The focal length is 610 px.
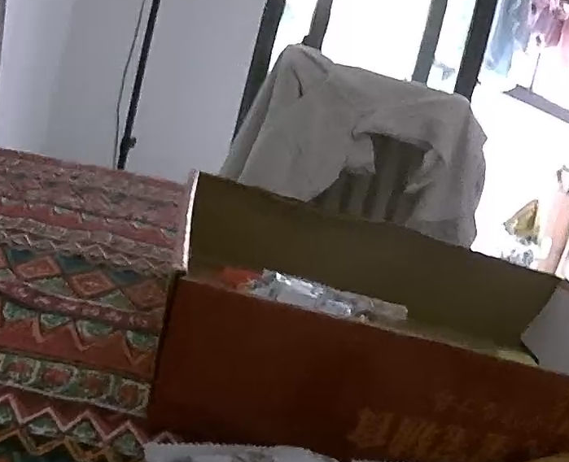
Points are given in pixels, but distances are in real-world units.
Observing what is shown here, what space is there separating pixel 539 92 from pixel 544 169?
1.745 feet

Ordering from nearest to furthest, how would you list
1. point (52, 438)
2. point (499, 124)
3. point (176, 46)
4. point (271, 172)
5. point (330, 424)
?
1. point (52, 438)
2. point (330, 424)
3. point (271, 172)
4. point (176, 46)
5. point (499, 124)

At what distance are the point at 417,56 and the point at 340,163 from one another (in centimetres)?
107.0

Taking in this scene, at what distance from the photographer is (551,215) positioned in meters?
4.012

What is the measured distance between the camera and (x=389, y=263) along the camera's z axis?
0.476 m

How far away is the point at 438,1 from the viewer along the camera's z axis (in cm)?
210.0

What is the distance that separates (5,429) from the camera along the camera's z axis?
0.212 meters

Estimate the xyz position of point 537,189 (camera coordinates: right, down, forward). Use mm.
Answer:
(1758, -342, 3979)

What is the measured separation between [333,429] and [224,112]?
5.953 feet

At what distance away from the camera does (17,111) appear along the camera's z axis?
1464 millimetres

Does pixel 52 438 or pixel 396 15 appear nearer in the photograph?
pixel 52 438

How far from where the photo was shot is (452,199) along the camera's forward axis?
1.282 meters

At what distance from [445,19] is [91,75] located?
1.269m

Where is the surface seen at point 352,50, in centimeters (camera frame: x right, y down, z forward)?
(26.0, -65.8, 214.7)

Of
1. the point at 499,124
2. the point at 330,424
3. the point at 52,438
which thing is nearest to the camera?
the point at 52,438

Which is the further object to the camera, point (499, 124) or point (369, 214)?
point (499, 124)

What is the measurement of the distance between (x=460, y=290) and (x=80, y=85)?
5.463 ft

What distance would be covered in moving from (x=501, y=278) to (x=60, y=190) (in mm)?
410

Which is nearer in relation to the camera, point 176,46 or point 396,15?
point 176,46

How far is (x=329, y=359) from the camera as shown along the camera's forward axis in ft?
0.787

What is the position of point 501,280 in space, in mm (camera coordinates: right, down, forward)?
(184, 35, 490)

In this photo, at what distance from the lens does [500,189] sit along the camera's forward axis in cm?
389.7

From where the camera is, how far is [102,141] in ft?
6.215
